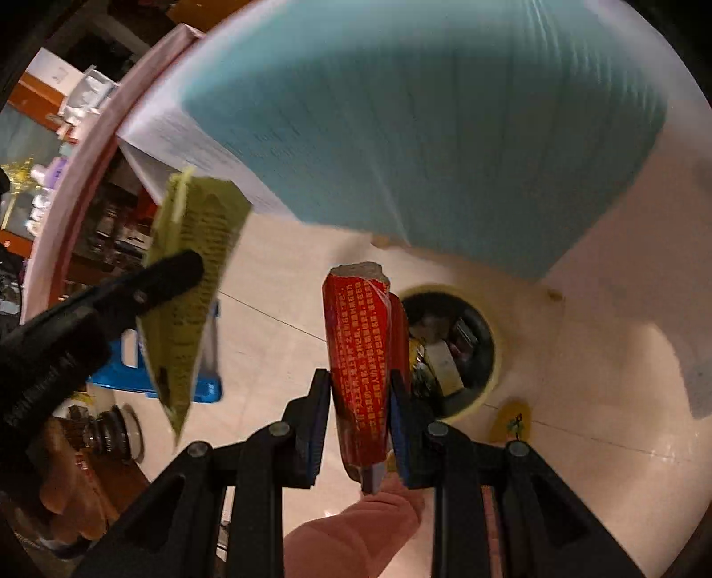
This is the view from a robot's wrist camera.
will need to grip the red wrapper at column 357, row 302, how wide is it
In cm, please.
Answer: 2.3
